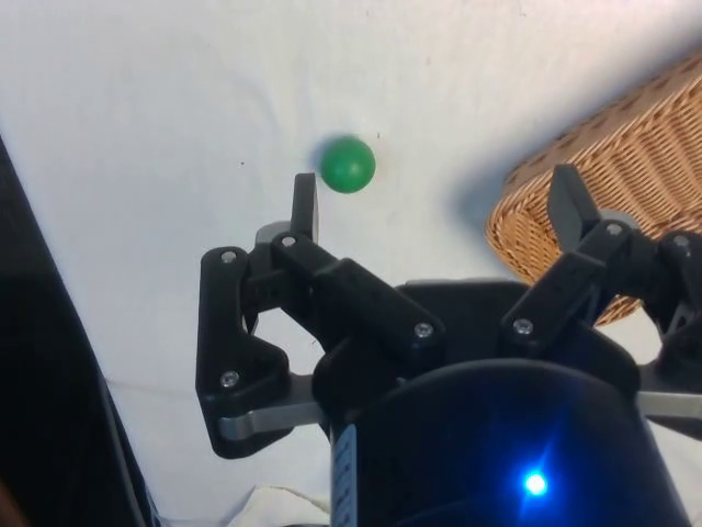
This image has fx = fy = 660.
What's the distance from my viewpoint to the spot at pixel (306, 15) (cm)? 46.9
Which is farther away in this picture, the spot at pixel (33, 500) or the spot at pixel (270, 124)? spot at pixel (33, 500)
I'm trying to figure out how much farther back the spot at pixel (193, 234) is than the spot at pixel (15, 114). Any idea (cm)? 8.3
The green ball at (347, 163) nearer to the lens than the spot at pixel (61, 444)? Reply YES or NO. YES
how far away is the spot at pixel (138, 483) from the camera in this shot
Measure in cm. 86.6
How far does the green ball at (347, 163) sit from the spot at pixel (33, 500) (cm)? 103.4
